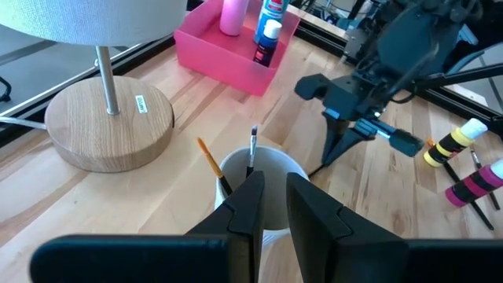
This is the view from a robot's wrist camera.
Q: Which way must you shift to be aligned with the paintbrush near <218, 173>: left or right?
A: left
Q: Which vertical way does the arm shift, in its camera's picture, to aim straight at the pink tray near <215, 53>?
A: up
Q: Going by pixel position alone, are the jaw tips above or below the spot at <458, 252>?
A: above
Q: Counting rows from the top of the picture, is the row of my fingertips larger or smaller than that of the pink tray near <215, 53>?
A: larger
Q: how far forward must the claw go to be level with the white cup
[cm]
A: 12.8
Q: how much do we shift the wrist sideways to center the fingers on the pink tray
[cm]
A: left: 7.3
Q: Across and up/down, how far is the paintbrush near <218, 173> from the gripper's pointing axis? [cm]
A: left: 3.6 and down: 3.2
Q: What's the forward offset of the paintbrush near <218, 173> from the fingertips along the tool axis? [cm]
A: 7.8
